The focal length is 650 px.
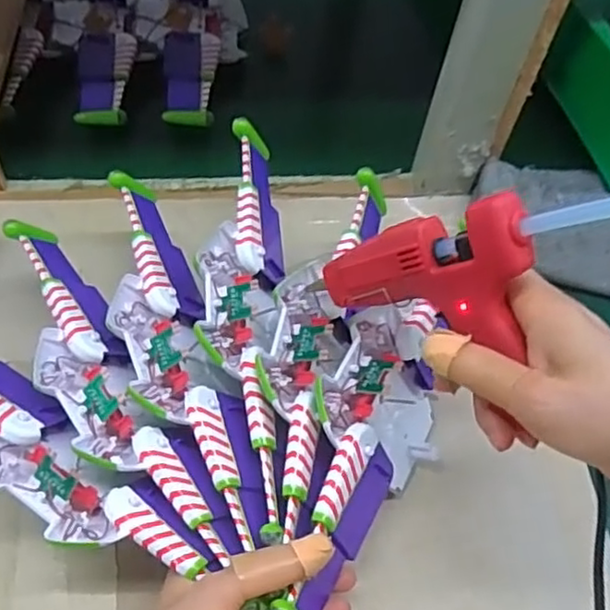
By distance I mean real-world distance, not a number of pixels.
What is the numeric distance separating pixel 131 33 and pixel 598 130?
0.433 meters

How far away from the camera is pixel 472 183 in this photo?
57.5cm

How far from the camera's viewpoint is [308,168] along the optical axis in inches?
42.27

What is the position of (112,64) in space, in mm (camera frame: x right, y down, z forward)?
(-182, -215, 634)

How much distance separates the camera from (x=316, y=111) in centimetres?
104.4

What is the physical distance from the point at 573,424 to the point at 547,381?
0.070ft

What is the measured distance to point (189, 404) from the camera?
369 mm

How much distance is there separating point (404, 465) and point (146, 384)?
0.175 meters

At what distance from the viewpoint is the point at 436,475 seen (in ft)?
1.425

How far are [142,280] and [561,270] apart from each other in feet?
1.086

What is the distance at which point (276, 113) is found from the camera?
103.6 centimetres

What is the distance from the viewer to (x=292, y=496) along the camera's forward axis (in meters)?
0.347

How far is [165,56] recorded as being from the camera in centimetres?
64.0

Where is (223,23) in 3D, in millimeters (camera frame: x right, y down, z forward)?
(-87, -275, 711)

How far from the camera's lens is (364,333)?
0.405 m

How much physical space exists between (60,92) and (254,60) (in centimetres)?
19.5

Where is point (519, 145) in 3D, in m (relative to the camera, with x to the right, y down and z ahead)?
(0.220, -0.158, 0.744)
